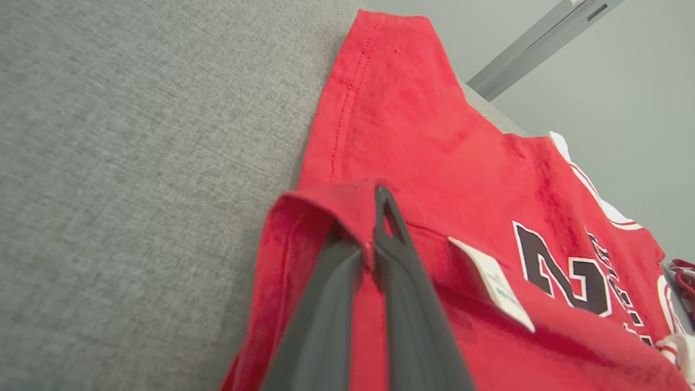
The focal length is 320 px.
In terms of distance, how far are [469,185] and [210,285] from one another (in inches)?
5.94

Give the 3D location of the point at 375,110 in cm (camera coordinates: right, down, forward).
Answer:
(1.5, -4.4, 16.3)

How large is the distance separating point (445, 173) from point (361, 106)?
0.061m

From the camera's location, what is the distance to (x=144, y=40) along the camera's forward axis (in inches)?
4.62

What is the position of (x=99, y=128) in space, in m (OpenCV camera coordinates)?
(-0.075, -0.020, 0.095)

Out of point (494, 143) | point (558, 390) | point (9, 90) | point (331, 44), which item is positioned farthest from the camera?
point (494, 143)

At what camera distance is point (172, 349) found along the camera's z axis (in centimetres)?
8.3

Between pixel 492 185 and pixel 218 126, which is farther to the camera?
pixel 492 185

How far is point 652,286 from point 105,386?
1.339 feet

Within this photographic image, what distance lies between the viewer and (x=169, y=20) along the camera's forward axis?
0.128 metres

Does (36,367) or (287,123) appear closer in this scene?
(36,367)

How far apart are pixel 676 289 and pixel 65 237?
572 millimetres

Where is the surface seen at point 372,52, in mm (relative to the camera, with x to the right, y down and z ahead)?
(14, -81, 175)

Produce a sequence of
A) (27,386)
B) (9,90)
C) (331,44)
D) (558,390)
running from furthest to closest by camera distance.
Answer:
(331,44) → (558,390) → (9,90) → (27,386)

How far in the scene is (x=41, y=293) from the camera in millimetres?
74

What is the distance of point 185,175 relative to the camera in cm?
10.3

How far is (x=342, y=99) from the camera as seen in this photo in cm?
15.7

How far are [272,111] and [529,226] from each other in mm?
178

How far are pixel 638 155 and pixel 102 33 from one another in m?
0.950

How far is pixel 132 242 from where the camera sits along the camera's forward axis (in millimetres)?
88

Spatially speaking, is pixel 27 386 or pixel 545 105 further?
pixel 545 105

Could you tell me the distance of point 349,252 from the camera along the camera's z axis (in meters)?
0.077

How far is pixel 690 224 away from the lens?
2.648 ft
